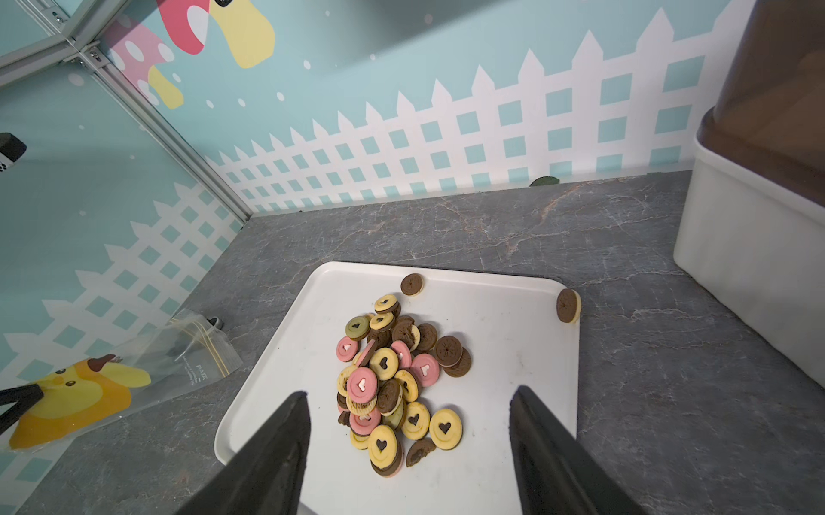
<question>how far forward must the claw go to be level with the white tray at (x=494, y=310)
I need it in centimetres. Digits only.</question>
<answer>20.2</answer>
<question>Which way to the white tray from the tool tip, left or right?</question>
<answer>right</answer>
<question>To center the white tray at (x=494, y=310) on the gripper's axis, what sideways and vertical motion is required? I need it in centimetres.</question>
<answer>right: 9.9 and down: 11.6</answer>
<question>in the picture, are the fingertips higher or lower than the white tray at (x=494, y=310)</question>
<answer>lower</answer>
